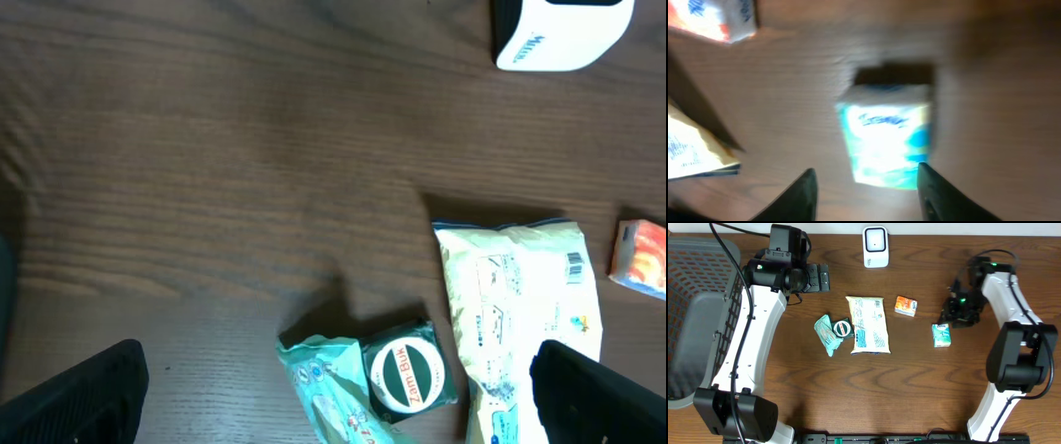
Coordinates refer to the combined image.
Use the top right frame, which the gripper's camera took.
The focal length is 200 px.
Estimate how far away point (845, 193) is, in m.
0.220
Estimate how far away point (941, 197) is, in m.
0.069
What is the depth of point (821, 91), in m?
0.147
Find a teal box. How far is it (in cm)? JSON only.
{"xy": [887, 138], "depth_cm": 11.4}
